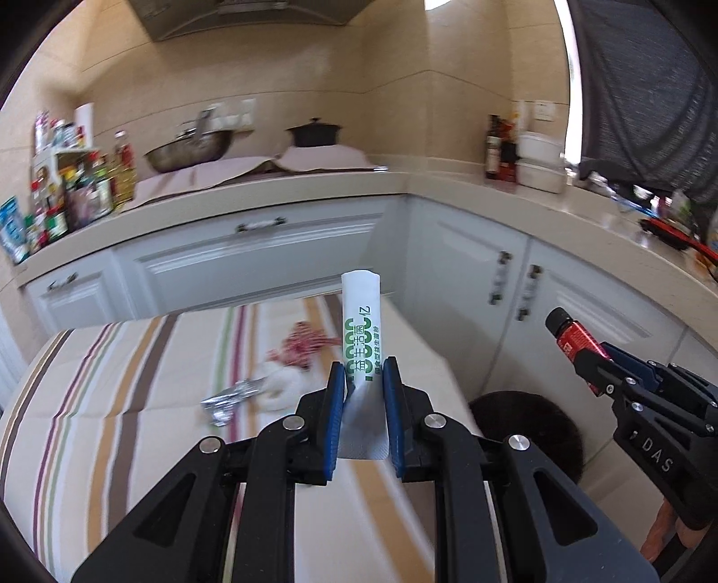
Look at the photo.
Seen from the camera, the crumpled red-and-white wrapper at (305, 343) lies at a depth of 12 in.
The image puts the striped cloth-covered tabletop at (135, 359) at a depth of 12 in.
In this image, the depth of the point at (335, 340) is roughly 14 in.
The 3D distance between the striped cloth-covered tabletop at (135, 359) and the crumpled red-and-white wrapper at (305, 343) comes to 11 in.
Taking depth into account, the point at (335, 340) and the point at (488, 444) are 11 in apart.
The vector from the point at (306, 460) to the point at (146, 339) has a length of 17 in.
